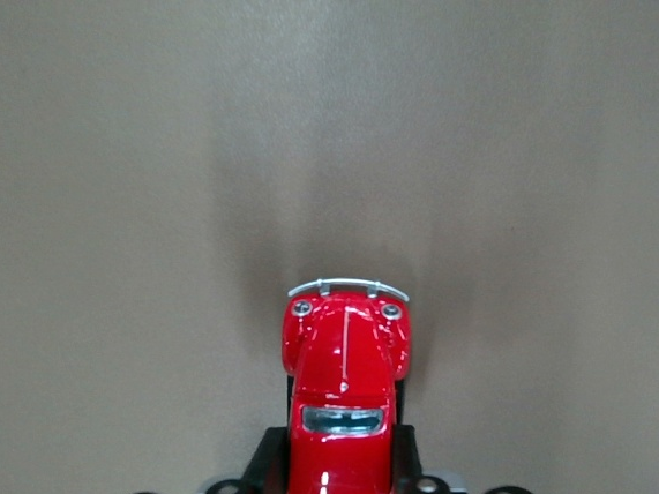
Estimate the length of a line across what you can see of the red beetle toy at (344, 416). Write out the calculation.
Physical span: about 3.6 cm
Endpoints: (288, 416), (397, 417)
Apparent span = sqrt((397 - 288)^2 + (417 - 416)^2) = 109 px
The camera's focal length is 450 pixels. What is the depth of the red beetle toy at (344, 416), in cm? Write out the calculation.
Distance from the camera = focal length * physical span / apparent span = 450 * 3.6 / 109 = 14.9 cm
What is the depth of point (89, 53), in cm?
15.7
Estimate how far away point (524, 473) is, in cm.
18.7
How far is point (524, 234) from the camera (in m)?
0.170
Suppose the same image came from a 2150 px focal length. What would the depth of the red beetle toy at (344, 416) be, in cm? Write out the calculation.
Distance from the camera = focal length * physical span / apparent span = 2150 * 3.6 / 109 = 71.0 cm
